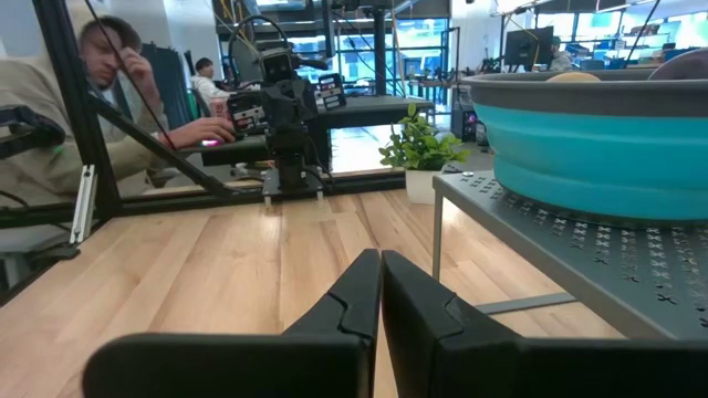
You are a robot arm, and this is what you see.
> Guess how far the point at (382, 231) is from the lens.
0.585 metres.
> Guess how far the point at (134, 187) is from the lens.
0.793 metres.
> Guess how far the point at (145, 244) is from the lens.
0.582 metres.
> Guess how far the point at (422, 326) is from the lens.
0.063 metres.
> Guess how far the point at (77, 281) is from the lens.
0.483 metres.
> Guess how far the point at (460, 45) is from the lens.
4.340 metres.
